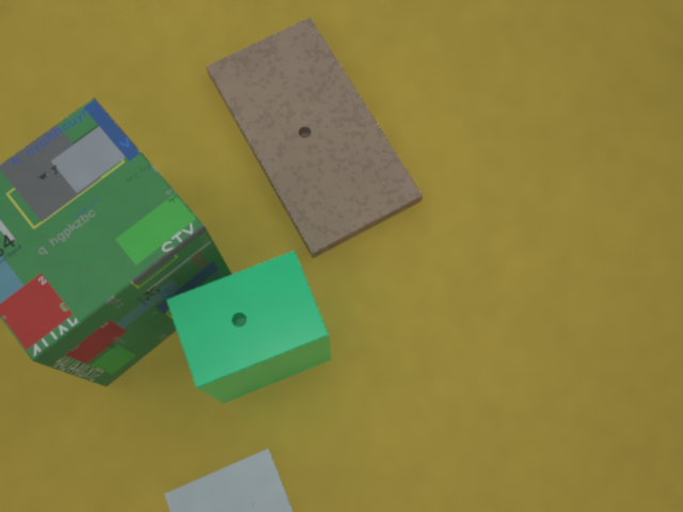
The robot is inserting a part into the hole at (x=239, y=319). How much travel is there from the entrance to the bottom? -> Approximately 0.5 in.
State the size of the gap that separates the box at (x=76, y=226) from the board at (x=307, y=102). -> Approximately 1.7 in.
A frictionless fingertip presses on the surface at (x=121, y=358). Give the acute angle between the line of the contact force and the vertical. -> Approximately 90 deg.
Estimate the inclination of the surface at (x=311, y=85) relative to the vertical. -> Approximately 90 deg.
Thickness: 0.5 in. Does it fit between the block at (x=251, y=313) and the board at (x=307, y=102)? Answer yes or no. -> Yes.
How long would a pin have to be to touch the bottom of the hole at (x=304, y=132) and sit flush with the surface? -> Approximately 0.3 in.
